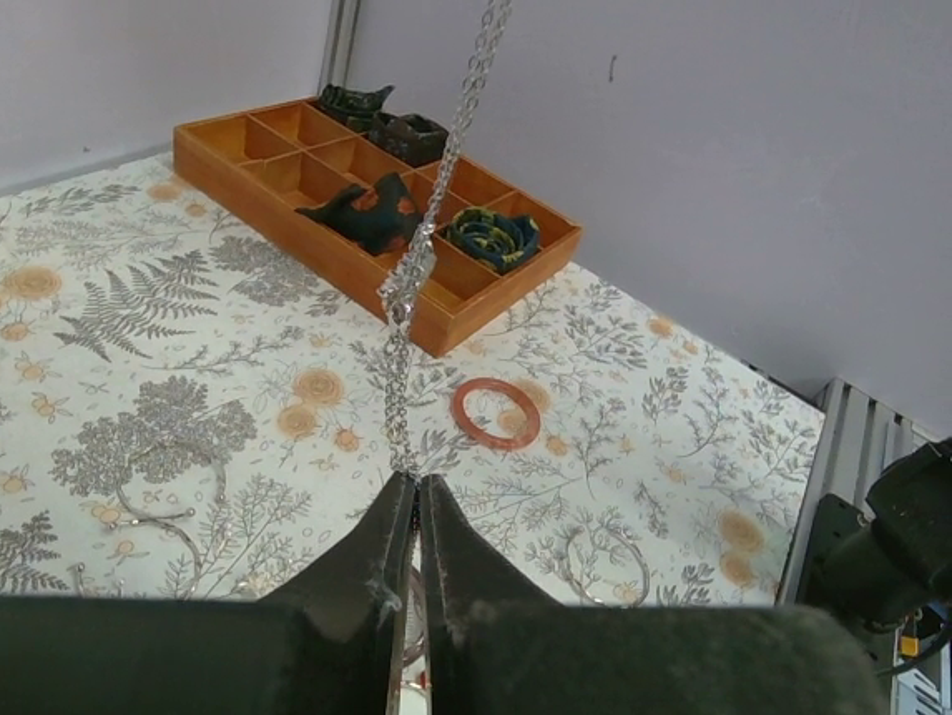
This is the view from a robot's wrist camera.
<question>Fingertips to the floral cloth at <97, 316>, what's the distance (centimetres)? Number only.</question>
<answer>43.4</answer>
